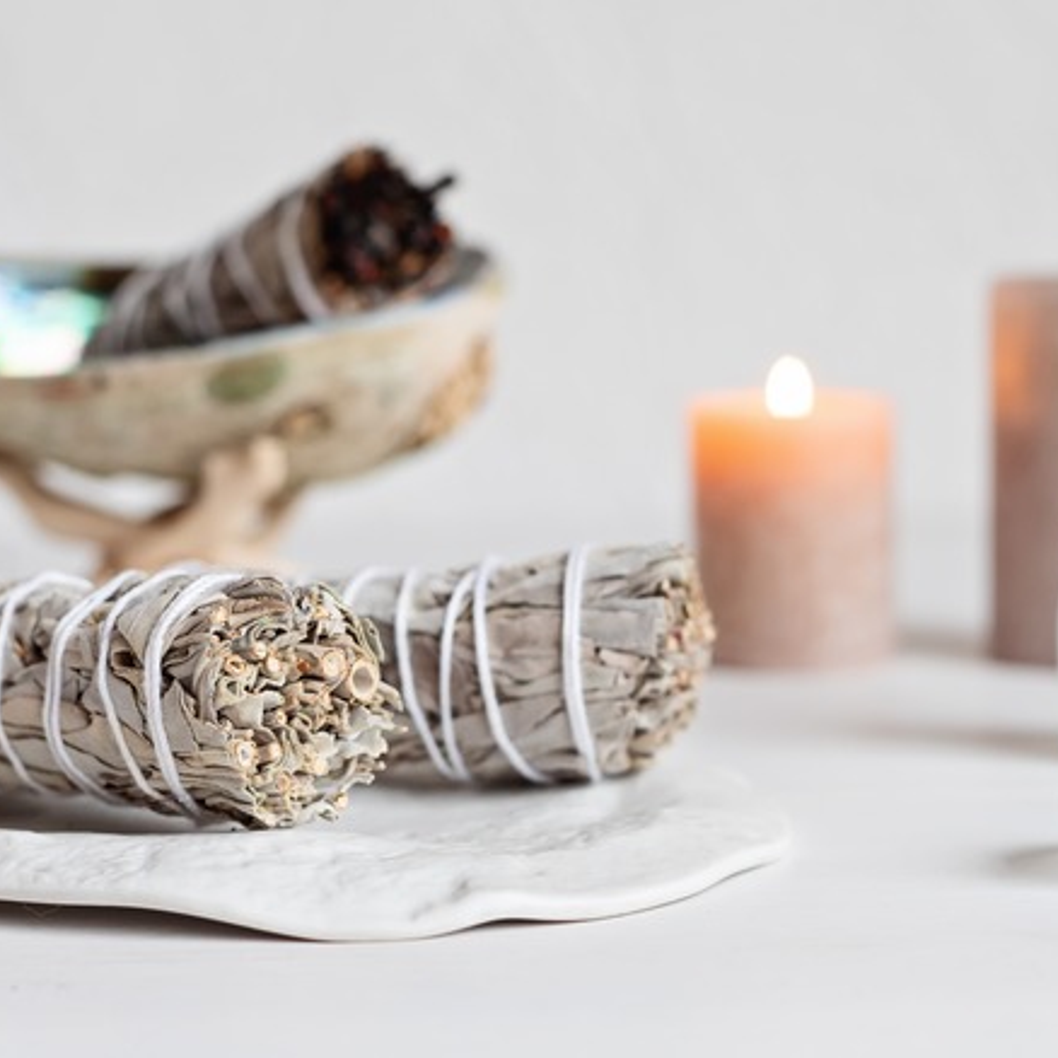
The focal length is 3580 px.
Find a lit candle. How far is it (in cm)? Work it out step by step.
Location: (795, 520)
Edge pixels: (781, 361), (807, 665)
Apparent size = √((807 - 781)² + (665 - 361)²) = 305 px
Actual size ≈ 7.3 cm
Depth = focal length × actual size / apparent size = 3580 × 7.3 / 305 = 85.7 cm
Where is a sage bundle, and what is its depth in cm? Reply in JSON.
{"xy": [105, 692], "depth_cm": 62.3}
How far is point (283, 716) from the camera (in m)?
0.614
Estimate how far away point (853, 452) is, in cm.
85.9
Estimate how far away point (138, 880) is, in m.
0.600
